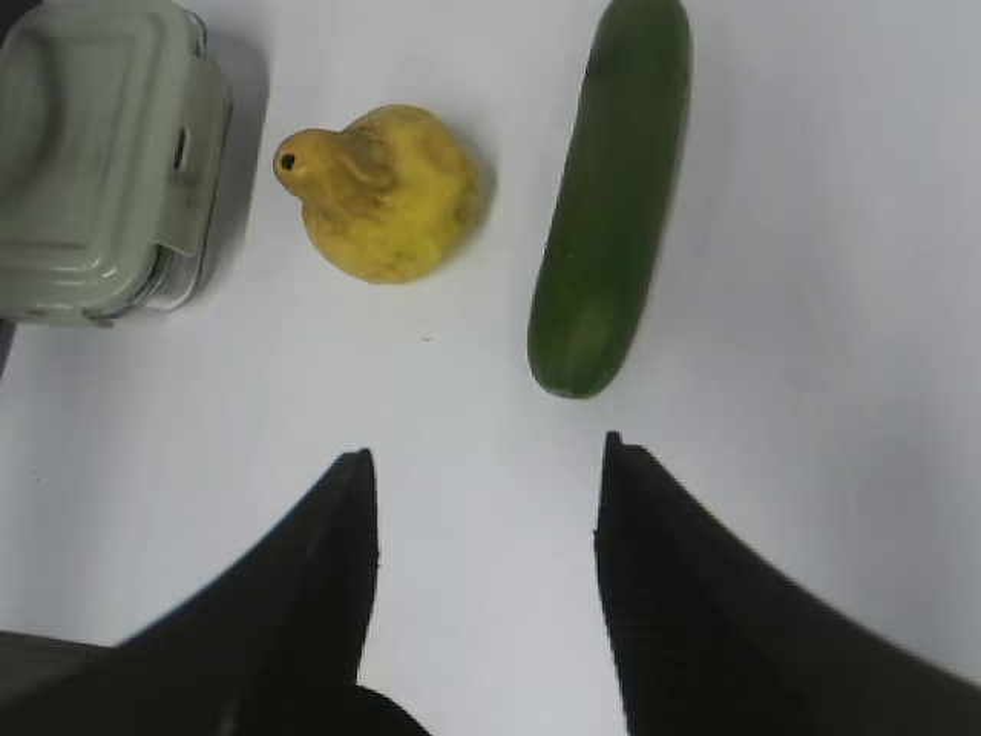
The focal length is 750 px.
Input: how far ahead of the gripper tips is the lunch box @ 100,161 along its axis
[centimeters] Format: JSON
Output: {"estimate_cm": 22.2}
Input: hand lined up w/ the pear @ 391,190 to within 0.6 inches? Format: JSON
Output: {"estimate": false}
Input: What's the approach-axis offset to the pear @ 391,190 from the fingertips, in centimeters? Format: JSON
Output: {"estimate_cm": 18.0}
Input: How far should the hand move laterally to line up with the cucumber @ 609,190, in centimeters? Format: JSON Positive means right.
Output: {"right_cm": 5.0}
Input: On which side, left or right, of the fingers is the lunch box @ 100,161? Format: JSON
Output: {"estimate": "left"}
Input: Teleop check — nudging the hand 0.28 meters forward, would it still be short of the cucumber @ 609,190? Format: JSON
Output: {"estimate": false}
